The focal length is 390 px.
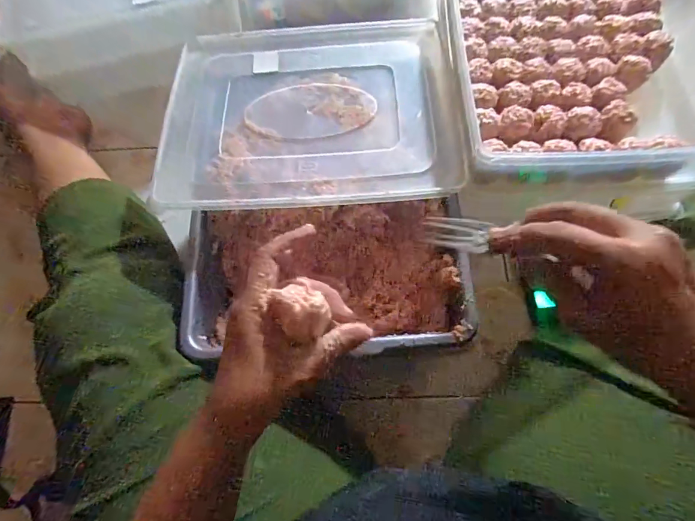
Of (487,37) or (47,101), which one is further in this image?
(47,101)

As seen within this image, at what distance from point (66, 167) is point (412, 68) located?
52.0 cm

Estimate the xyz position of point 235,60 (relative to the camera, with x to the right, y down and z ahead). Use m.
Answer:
(-0.147, -0.261, 0.513)

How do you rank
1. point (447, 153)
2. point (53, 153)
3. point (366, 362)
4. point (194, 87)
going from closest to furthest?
point (366, 362)
point (447, 153)
point (194, 87)
point (53, 153)

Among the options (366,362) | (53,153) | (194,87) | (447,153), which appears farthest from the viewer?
(53,153)

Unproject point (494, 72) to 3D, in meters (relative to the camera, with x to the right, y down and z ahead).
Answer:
(0.172, -0.221, 0.461)

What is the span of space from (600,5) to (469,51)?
0.184 metres

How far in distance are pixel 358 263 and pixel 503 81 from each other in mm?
272

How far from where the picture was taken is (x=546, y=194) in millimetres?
445

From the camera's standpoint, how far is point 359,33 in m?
0.529

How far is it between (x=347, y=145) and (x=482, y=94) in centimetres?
16.3

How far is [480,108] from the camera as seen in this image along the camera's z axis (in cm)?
44.0

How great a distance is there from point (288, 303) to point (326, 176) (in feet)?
0.782

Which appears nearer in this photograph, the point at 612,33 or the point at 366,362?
the point at 366,362

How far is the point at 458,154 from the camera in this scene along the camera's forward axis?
0.443 meters

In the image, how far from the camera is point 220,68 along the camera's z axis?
508 millimetres

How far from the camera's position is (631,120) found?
0.422 m

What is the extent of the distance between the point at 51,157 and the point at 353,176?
1.522 feet

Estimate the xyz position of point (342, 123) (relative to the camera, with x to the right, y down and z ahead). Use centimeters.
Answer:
(-0.6, -16.8, 48.3)

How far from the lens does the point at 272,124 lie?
1.605 feet

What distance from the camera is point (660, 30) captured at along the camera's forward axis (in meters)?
0.462

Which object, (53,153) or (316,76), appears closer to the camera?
(316,76)

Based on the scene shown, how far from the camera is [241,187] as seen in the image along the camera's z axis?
0.450 meters
